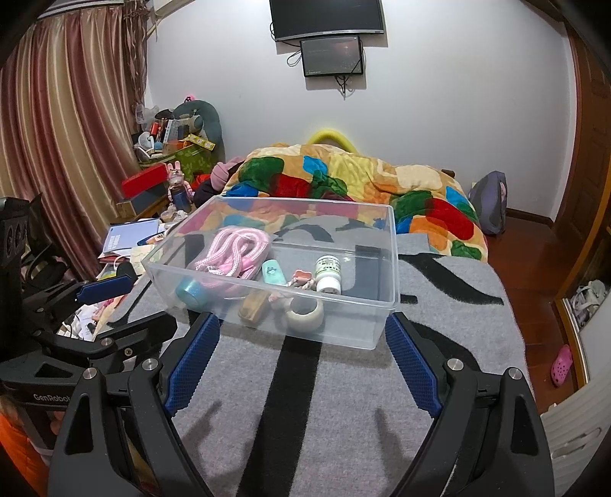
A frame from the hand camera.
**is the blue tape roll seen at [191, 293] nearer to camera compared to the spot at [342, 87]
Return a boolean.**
True

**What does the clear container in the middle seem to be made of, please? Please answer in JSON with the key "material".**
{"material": "plastic"}

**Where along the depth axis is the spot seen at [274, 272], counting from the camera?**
About 27.6 centimeters.

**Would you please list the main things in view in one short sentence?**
In view are a clear bin holding a pink cord and other small items, a colourful quilt, striped curtains, a wall-mounted screen, a backpack, a pink shoe and a black gripper with blue pads.

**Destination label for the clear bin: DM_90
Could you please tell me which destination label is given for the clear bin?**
It is DM_90.

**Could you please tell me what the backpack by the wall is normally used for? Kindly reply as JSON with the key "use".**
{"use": "carrying belongings on the back"}

